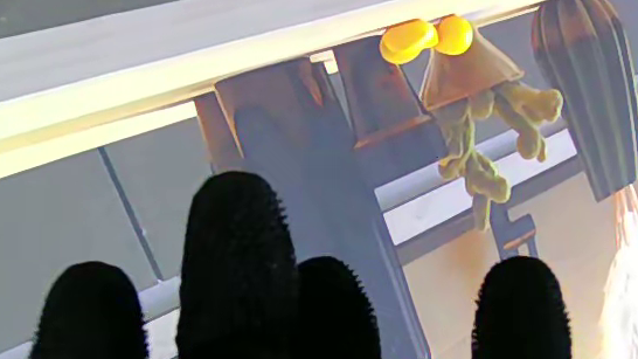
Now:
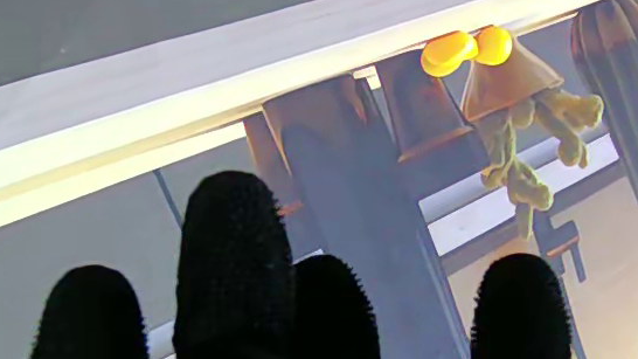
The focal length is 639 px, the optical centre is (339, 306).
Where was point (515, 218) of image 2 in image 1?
[472, 209]
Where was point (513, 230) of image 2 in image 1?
[469, 222]
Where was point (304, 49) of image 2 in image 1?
[259, 30]
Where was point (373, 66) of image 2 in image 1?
[331, 50]
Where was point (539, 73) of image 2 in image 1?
[499, 64]
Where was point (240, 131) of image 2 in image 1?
[190, 110]
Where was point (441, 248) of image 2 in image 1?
[396, 237]
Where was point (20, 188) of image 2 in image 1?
out of view
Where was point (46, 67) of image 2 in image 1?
out of view
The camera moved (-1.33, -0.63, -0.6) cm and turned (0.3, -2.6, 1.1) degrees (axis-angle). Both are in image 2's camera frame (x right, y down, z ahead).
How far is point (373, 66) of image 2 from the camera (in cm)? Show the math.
Same point in image 1: (331, 50)
Lens distortion: small
Without the rotation = (331, 50) rotated by (-0.3, 2.6, -1.1) degrees = (355, 54)
Parallax in x = 355 - 373 = -18 px
Pixels from centre = 355 - 339 = 16 px
Depth = (focal length × move right - pixels from centre × move ahead) / parallax = (639 × (-1.33) - 16 × (-0.6)) / (-18) = (-849.87 - (-9.6)) / (-18) = -840.27 / (-18) = 46.7 cm
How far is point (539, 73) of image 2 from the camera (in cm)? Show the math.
Same point in image 1: (499, 64)
Lens distortion: small
Without the rotation = (499, 64) rotated by (-0.3, 2.6, -1.1) degrees = (525, 62)
Parallax in x = 525 - 539 = -14 px
Pixels from centre = 525 - 339 = 186 px
Depth = (focal length × move right - pixels from centre × move ahead) / parallax = (639 × (-1.33) - 186 × (-0.6)) / (-14) = (-849.87 - (-111.6)) / (-14) = -738.27 / (-14) = 52.7 cm
